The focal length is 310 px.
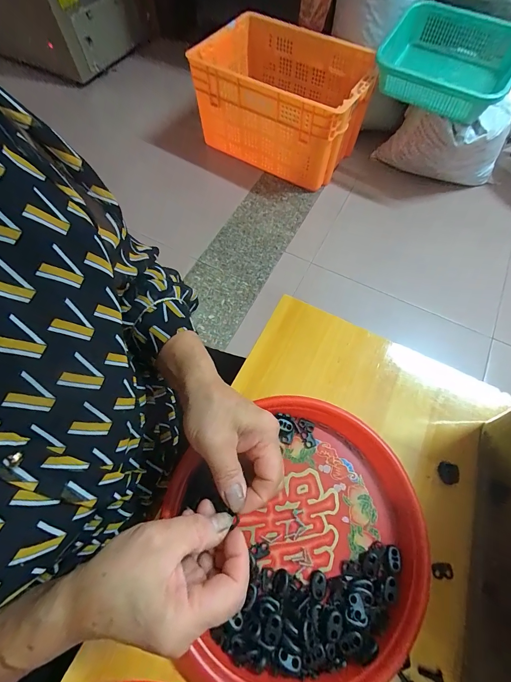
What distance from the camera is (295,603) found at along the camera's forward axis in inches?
11.12

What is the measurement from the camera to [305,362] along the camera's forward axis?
387mm

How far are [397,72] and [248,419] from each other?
1234 mm

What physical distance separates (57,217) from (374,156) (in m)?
1.568

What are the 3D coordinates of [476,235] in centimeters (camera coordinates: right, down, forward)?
(94.9, -45.5, 129.7)

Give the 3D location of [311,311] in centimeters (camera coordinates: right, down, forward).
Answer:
(7.5, -4.0, 40.8)

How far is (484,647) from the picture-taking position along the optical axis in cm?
27.6

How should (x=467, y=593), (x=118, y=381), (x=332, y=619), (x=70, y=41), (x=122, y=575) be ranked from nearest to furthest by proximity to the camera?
(x=122, y=575) → (x=118, y=381) → (x=332, y=619) → (x=467, y=593) → (x=70, y=41)

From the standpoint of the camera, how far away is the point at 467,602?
0.296 meters

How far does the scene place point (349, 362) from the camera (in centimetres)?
37.6

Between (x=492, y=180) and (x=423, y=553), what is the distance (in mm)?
1692

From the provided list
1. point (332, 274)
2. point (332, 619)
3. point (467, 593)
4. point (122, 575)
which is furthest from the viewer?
point (332, 274)

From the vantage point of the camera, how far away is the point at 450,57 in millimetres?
1082

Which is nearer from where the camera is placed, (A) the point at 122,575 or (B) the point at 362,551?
(A) the point at 122,575

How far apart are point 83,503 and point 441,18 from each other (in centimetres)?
163.6

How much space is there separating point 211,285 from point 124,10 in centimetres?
145.0

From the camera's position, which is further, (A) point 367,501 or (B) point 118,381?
(A) point 367,501

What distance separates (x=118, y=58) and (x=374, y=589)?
7.039ft

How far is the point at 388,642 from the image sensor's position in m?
0.263

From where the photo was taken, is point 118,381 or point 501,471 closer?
point 118,381

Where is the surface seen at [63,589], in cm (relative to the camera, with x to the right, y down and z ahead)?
(-11.7, 15.2, 19.9)

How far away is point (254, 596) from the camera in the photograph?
0.284m

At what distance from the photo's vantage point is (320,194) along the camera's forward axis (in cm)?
120.1
